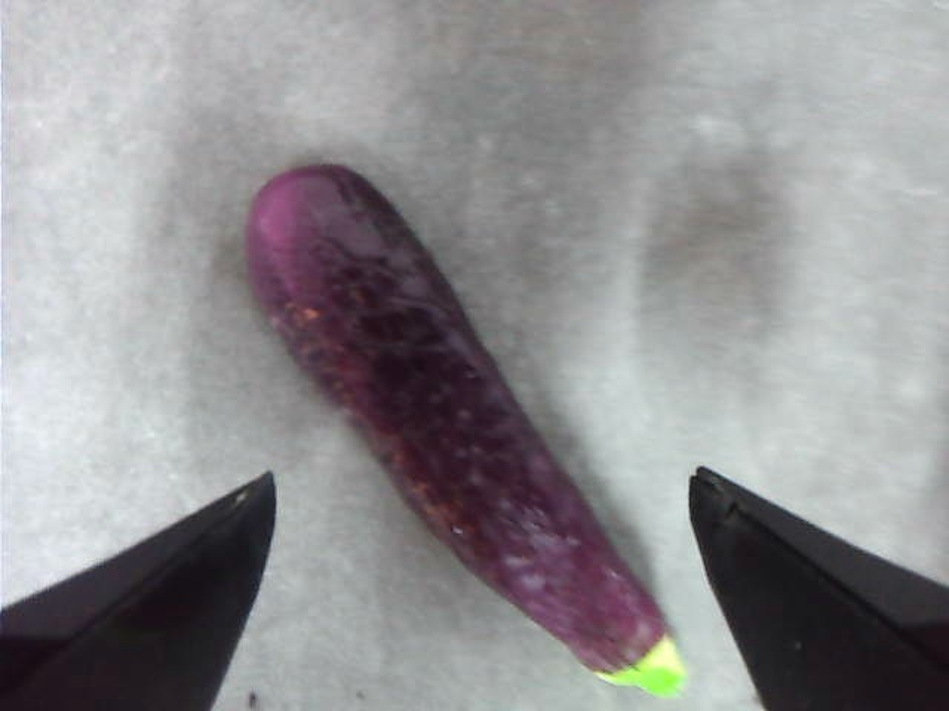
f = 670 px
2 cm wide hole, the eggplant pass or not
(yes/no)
No

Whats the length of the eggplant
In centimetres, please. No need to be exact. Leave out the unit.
16

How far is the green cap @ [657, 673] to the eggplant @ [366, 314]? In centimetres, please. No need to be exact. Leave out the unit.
12

